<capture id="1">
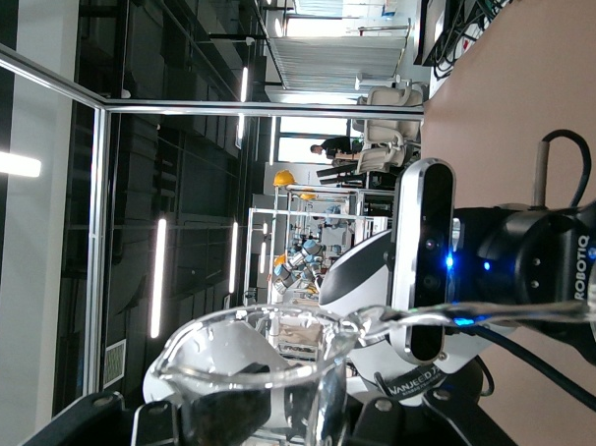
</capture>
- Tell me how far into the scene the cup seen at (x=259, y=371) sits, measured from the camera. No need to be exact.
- 118 millimetres
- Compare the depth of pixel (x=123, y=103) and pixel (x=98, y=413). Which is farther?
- pixel (x=123, y=103)
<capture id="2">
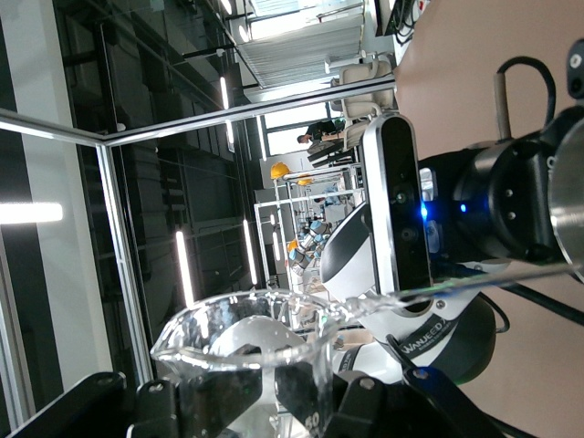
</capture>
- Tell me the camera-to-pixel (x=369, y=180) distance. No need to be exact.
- 199 millimetres
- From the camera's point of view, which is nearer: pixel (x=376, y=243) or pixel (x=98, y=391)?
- pixel (x=98, y=391)
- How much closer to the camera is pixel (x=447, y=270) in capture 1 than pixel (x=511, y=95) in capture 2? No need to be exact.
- 324 millimetres
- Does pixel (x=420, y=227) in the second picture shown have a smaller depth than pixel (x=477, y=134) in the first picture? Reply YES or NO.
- YES
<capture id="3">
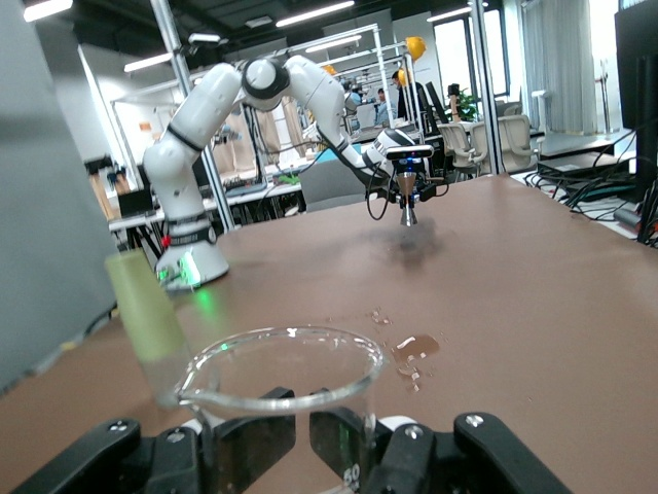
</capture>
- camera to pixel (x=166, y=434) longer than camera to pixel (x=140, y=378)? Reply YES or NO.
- NO
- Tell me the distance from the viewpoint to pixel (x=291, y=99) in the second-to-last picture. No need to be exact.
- 1301 millimetres
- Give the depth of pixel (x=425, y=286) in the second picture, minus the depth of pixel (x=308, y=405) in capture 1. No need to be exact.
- 89 millimetres
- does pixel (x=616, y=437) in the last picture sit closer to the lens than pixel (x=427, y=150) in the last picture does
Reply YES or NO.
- YES
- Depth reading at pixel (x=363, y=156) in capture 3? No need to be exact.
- 1074 millimetres
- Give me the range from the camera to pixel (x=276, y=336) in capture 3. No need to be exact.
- 196 millimetres
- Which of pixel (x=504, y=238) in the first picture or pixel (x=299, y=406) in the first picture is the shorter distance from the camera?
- pixel (x=299, y=406) in the first picture
